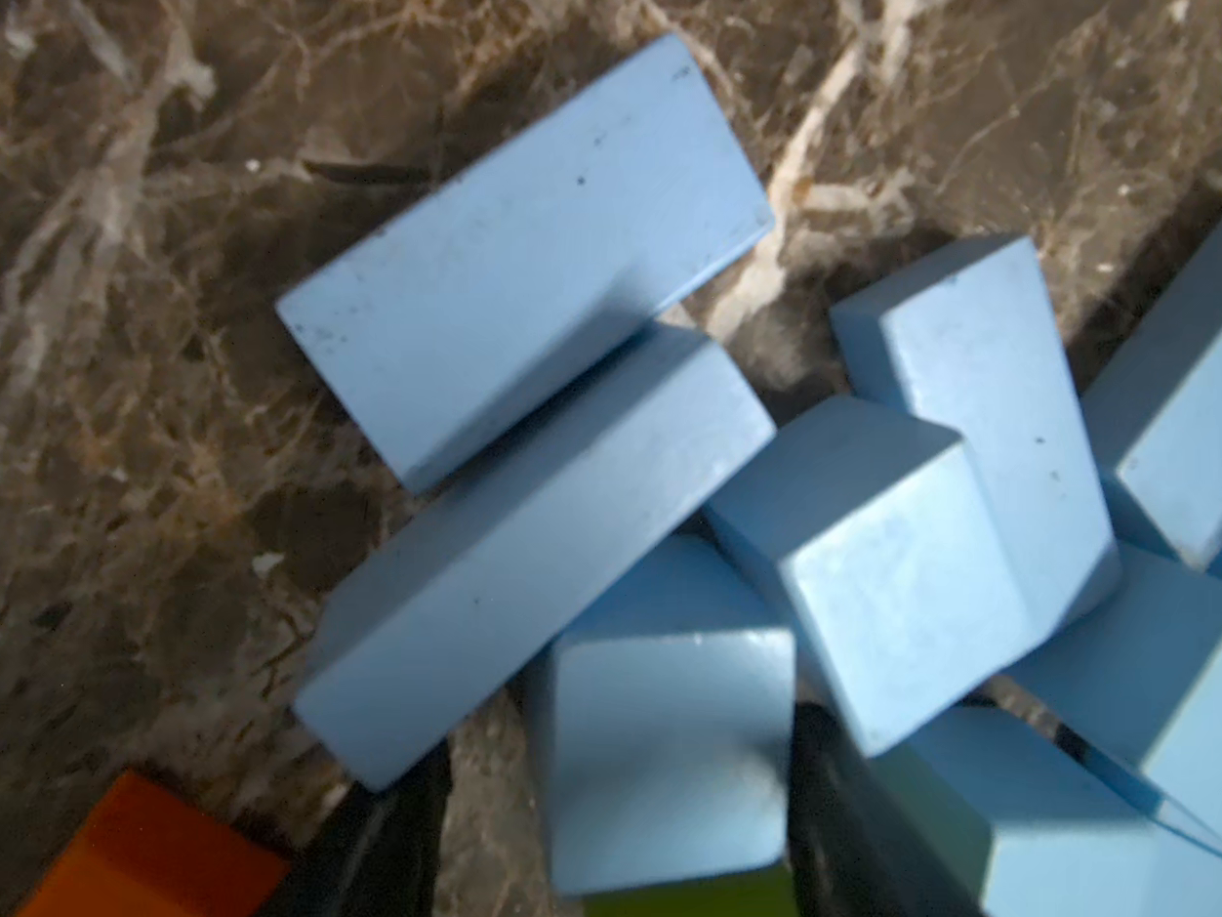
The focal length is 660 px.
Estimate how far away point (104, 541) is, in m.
0.09
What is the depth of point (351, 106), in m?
0.09
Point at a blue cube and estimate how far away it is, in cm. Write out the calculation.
Location: (460, 315)
Edge pixels: (342, 403), (726, 121)
Apparent size = sqrt((726 - 342)**2 + (403 - 121)**2) = 476 px
Physical size ~ 6.0 cm
Distance = focal length * physical size / apparent size = 660 * 6.0 / 476 = 8.3 cm
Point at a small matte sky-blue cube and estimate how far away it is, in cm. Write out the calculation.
Location: (532, 535)
Edge pixels: (312, 730), (729, 359)
Apparent size = sqrt((729 - 312)**2 + (730 - 359)**2) = 558 px
Physical size ~ 6.1 cm
Distance = focal length * physical size / apparent size = 660 * 6.1 / 558 = 7.2 cm
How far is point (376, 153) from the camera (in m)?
0.09
